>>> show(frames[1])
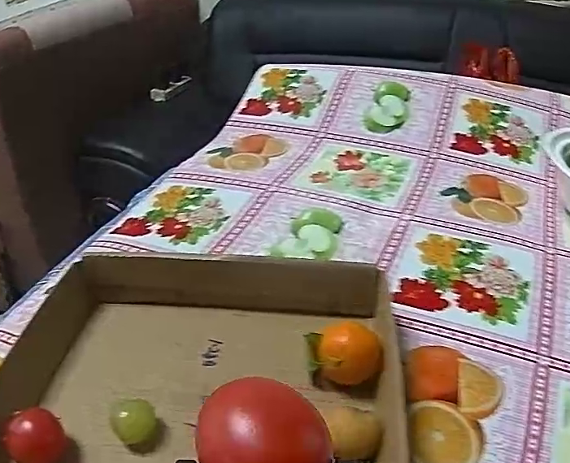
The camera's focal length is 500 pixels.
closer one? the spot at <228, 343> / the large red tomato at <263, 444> large red tomato at <263, 444>
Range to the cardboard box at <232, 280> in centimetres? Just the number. 31.3
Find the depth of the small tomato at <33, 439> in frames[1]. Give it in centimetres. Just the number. 20.4
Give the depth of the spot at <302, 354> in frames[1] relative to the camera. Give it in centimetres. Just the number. 28.2
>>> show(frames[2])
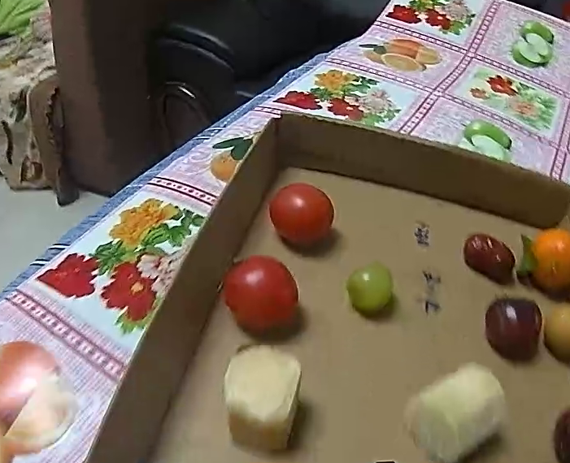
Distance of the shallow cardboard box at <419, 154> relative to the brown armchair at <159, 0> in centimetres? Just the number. 125.5
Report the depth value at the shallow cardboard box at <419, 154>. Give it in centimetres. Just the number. 30.8
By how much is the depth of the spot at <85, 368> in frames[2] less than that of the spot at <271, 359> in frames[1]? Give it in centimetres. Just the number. 6.6
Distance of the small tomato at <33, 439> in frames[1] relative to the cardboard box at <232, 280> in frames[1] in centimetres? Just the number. 15.5
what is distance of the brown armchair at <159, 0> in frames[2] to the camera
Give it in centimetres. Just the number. 130.7
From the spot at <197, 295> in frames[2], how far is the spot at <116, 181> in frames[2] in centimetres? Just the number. 138.2
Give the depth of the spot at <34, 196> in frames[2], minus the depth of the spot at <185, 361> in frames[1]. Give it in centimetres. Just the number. 137.1
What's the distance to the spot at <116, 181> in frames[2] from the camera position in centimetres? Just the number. 150.6
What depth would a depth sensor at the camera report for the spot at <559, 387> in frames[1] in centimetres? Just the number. 25.3
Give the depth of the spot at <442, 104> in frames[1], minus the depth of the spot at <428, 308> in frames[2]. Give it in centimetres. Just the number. 29.5
